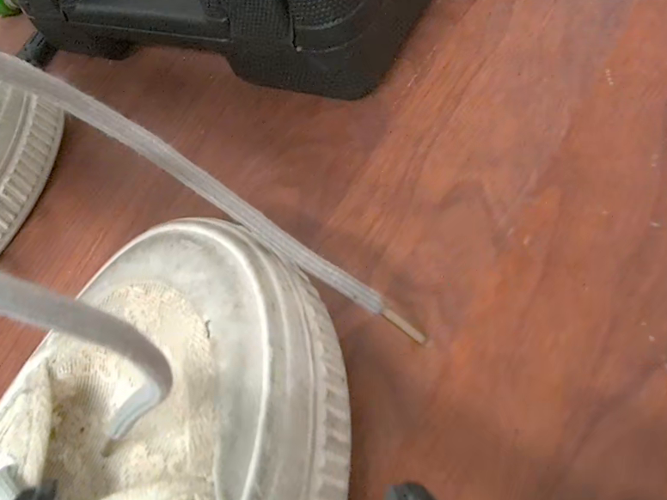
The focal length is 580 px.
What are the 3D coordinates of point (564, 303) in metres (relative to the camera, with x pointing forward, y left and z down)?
(0.177, -0.061, 0.013)

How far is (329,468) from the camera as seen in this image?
14.4cm

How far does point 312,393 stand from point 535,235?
0.087 meters

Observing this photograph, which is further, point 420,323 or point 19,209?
point 19,209

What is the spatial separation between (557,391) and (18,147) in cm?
23.2

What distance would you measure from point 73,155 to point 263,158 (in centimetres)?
10.5

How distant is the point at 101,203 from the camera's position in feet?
0.807

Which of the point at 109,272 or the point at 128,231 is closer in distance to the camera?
the point at 109,272

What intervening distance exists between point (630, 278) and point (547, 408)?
4.2cm

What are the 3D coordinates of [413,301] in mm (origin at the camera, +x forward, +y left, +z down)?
(188, -22, 14)

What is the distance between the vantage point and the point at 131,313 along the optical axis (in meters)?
0.155

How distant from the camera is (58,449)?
0.143m

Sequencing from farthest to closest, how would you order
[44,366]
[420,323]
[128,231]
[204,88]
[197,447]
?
[204,88]
[128,231]
[420,323]
[44,366]
[197,447]

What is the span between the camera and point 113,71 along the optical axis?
0.968 ft

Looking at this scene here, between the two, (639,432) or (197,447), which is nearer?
(197,447)

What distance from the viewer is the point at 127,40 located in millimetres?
296

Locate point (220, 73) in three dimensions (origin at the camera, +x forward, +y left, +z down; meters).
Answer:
(0.269, 0.056, -0.080)

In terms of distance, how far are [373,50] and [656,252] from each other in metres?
0.109

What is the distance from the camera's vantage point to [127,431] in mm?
142

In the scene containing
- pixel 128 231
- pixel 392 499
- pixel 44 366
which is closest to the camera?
pixel 392 499

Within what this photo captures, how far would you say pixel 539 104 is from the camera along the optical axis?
214 mm

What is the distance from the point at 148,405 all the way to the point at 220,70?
0.570 feet

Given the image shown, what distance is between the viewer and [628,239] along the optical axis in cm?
18.3
